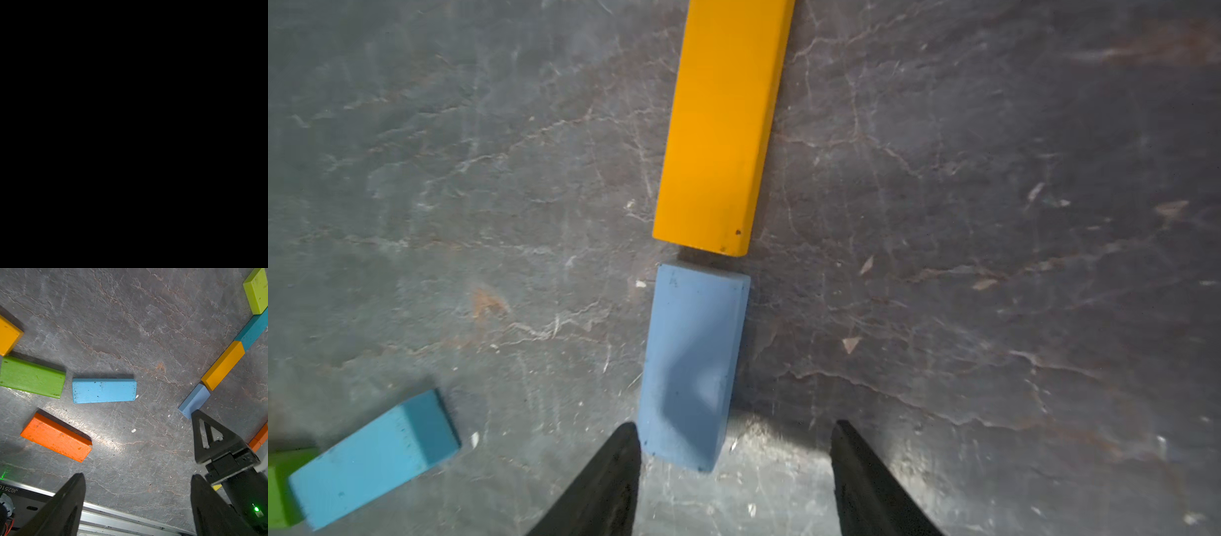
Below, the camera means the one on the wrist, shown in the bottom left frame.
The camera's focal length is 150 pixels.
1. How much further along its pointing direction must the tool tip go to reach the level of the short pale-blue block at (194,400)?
Approximately 18 centimeters
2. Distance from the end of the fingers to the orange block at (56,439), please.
Approximately 15 centimeters
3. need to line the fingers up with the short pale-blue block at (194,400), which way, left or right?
Right
